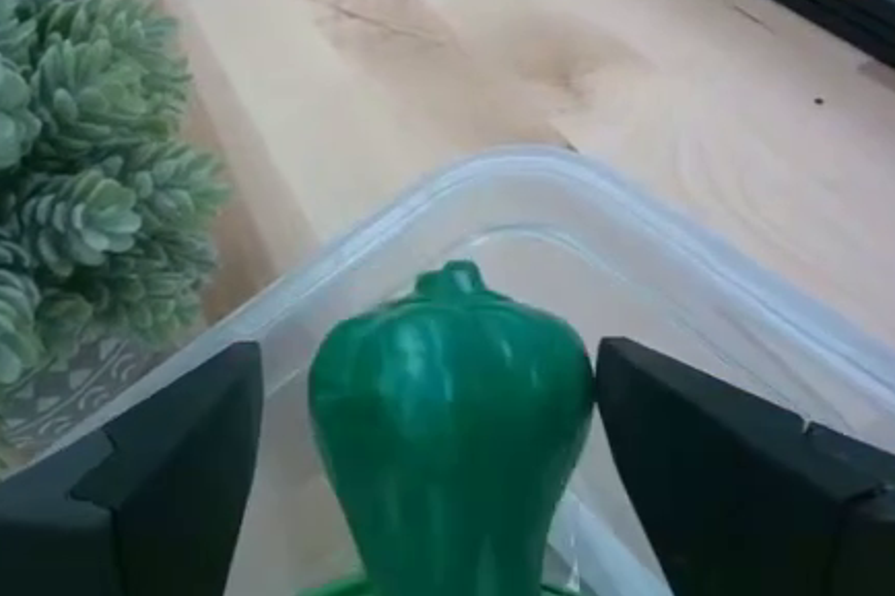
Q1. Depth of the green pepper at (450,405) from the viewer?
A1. approx. 9.3 cm

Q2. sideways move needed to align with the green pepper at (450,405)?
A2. 0.1 cm to the right

